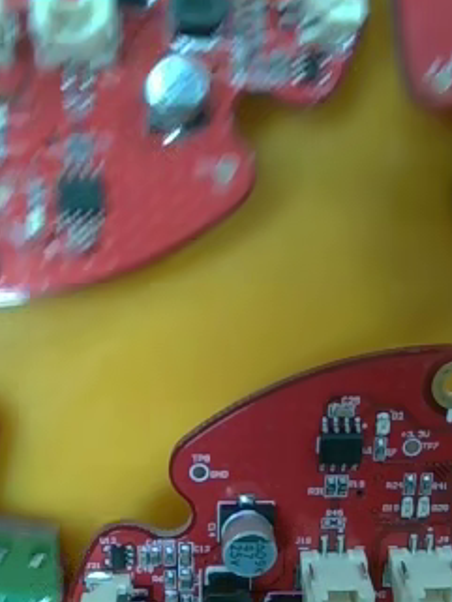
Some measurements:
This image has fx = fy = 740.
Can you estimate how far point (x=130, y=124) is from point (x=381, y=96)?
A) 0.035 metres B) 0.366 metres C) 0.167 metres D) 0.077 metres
A
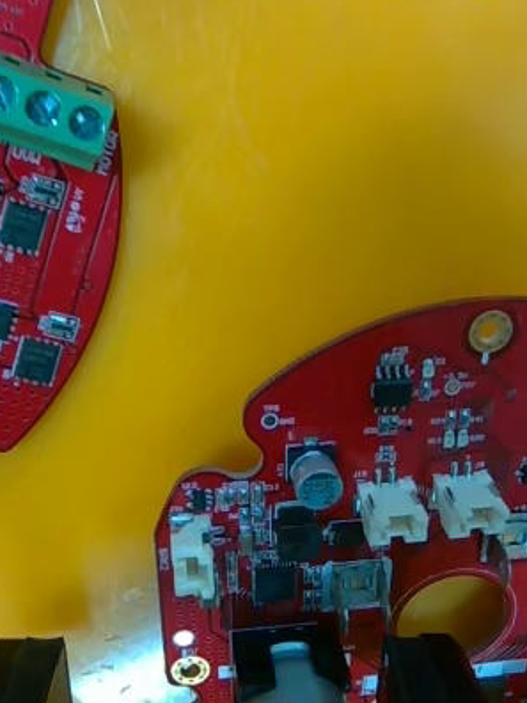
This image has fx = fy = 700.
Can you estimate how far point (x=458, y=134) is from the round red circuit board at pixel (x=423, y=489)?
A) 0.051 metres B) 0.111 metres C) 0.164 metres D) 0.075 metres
A
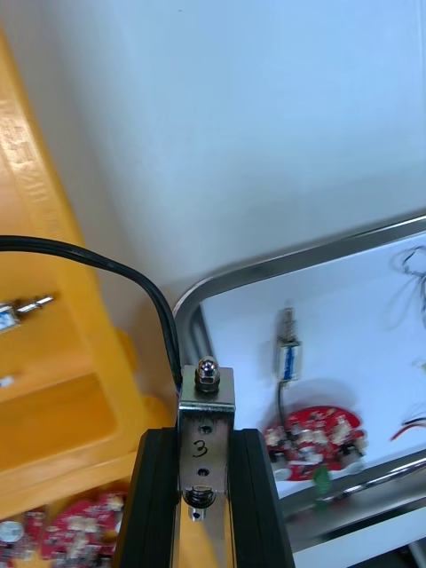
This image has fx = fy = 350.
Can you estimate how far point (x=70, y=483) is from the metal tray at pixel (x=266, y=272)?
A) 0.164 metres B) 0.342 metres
A
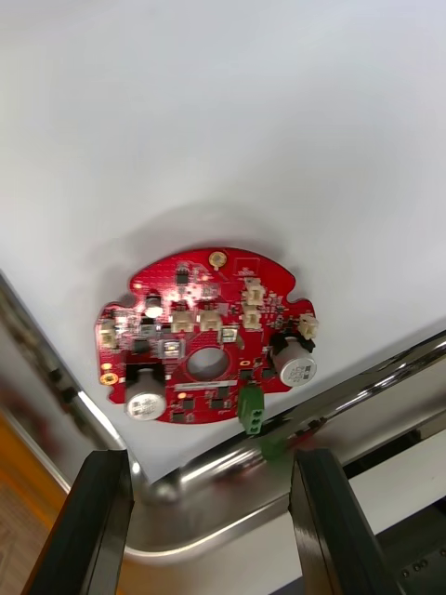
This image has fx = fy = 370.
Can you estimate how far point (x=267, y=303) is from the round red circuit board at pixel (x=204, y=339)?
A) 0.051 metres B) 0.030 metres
B
